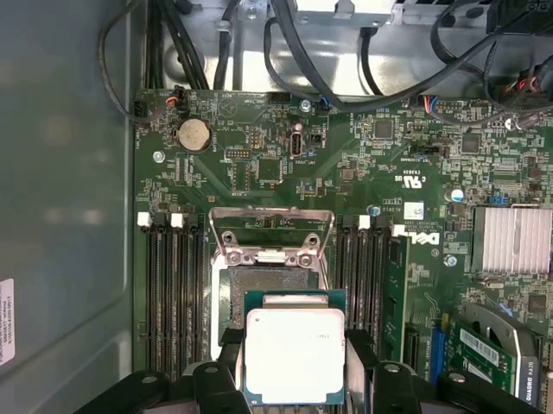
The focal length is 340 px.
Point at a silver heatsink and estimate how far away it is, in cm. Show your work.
Pixel: (511, 236)
Endpoints: (511, 271), (513, 208)
Span in the image = sqrt((513 - 511)**2 + (271 - 208)**2) = 63 px
Actual span ~ 4.1 cm
Depth = focal length * actual span / span in the image = 340 * 4.1 / 63 = 22.1 cm
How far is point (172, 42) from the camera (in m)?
0.235
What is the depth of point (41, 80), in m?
0.135
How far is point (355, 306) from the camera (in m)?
0.228
